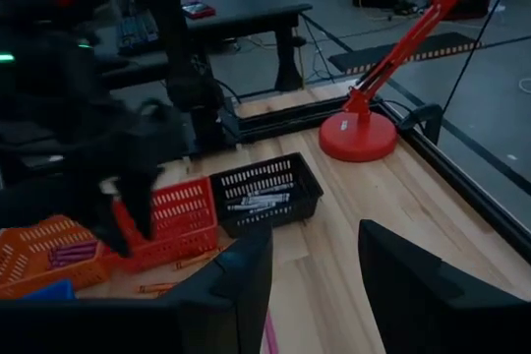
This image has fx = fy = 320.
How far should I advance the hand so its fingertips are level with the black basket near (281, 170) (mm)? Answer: 406mm more.
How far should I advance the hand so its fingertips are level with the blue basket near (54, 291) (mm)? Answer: 204mm more.
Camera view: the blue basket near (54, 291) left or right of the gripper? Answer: From what I can see, left.
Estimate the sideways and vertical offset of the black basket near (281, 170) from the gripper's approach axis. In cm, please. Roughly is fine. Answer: The alignment correction needed for the black basket near (281, 170) in the end effector's frame is 2cm to the left and 12cm down.
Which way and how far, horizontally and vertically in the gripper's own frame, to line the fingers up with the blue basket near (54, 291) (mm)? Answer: The sideways and vertical offset from the gripper's axis to the blue basket near (54, 291) is 283mm to the left and 199mm down.
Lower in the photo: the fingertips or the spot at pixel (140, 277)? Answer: In the photo, the spot at pixel (140, 277) appears lower than the fingertips.
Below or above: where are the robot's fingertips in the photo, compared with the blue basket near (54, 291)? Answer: The robot's fingertips appear above the blue basket near (54, 291) in the photo.
